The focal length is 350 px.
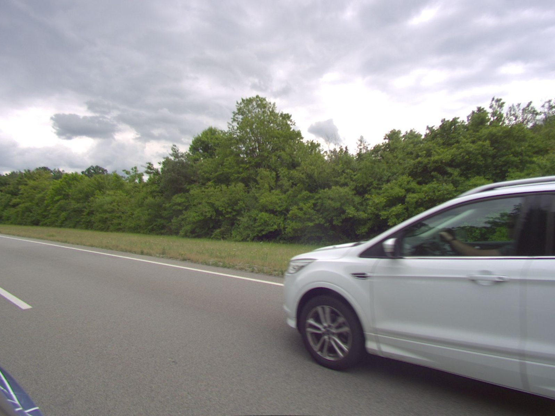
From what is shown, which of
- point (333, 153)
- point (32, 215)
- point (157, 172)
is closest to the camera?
point (333, 153)

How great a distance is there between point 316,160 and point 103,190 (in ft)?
124

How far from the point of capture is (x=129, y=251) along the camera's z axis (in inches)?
518

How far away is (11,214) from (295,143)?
211 ft

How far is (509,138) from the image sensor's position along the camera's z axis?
15.4 metres

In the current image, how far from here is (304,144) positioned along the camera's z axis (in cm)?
3026

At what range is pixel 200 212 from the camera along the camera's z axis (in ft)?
85.0

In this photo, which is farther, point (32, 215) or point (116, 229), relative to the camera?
point (32, 215)

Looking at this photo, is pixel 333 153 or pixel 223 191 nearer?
pixel 333 153

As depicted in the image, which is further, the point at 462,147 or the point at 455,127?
the point at 455,127

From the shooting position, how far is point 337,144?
22.9 meters

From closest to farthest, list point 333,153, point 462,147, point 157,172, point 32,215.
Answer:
1. point 462,147
2. point 333,153
3. point 157,172
4. point 32,215

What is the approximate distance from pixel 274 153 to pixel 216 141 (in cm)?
984

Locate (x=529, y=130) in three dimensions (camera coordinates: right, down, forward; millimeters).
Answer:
(11506, -3455, 15776)

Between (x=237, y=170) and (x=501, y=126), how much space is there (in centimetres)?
1854

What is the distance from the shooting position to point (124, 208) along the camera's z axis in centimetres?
4055

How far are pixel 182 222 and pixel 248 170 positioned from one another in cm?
782

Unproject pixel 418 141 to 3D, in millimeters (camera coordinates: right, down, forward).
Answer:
(7849, -3613, 19228)

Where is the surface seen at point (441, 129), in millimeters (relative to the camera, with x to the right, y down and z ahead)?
(8967, -4150, 18868)

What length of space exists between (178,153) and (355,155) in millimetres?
17159

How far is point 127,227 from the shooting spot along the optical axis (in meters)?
36.0

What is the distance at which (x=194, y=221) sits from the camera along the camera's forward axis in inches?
1021

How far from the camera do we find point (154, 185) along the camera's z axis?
36.6 m
